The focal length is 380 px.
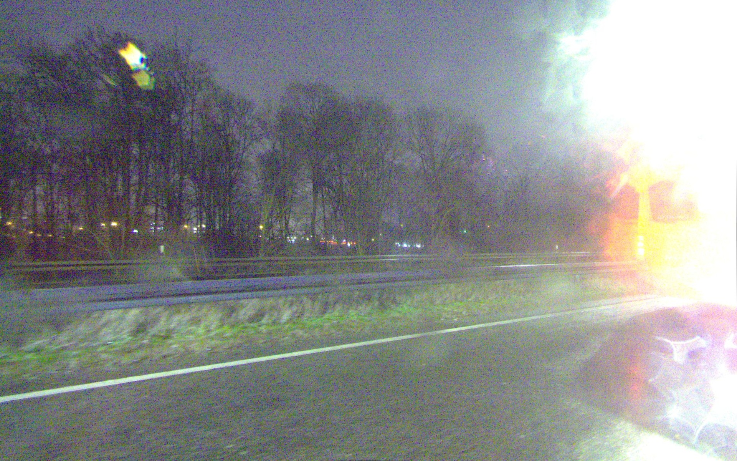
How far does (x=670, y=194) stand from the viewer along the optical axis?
23.0ft

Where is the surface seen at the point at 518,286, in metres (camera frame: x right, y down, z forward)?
(3.51, 1.21, 9.02)

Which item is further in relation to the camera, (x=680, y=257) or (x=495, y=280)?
(x=495, y=280)

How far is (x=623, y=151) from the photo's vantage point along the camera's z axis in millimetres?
1634

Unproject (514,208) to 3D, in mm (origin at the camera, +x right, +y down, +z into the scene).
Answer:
(22477, -3693, 59291)

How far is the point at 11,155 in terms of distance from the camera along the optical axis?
133 ft

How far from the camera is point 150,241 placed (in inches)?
664

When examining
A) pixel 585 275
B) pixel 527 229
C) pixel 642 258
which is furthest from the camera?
pixel 527 229

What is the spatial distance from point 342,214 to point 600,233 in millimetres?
27533

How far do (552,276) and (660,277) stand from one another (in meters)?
3.57

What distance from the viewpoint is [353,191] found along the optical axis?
2730cm

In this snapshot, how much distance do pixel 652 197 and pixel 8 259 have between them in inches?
815

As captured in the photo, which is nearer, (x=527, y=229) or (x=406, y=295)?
(x=406, y=295)

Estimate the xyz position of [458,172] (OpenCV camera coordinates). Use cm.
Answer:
(568, -382, 2473)

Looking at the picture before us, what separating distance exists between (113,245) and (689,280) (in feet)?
70.0

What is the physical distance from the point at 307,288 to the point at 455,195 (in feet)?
64.5

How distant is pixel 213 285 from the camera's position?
18.2 ft

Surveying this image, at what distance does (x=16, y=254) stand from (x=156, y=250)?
4.74m

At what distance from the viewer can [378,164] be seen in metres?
23.1

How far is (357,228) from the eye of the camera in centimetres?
2776

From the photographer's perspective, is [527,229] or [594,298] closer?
[594,298]

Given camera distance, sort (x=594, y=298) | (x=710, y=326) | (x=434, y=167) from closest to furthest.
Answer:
(x=710, y=326) → (x=594, y=298) → (x=434, y=167)

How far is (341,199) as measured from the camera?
90.4 feet
